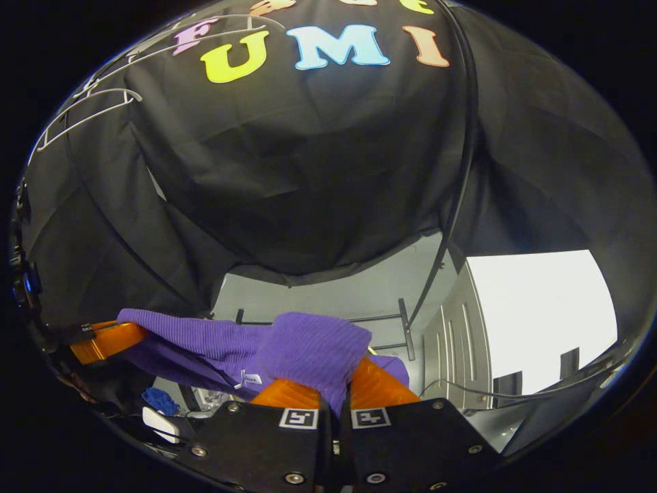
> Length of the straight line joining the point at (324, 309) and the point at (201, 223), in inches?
35.9 inches
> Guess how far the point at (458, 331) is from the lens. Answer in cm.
43.1 centimeters
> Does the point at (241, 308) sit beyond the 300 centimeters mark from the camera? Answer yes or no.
no
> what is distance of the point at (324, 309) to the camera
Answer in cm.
128.3 centimeters
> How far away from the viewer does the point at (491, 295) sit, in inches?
13.2 inches
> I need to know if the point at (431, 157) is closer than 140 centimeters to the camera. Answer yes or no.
yes
